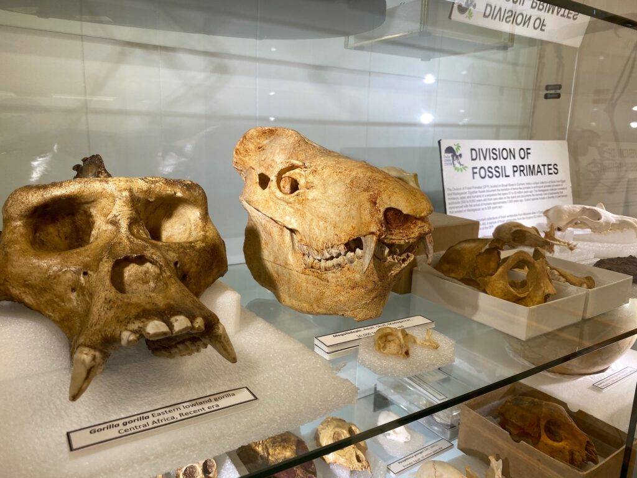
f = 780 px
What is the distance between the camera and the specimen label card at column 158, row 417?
0.485 meters
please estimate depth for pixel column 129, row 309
0.481 meters
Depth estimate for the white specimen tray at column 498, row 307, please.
0.689 meters
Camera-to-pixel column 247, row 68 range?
0.793 meters
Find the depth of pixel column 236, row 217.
0.824 meters
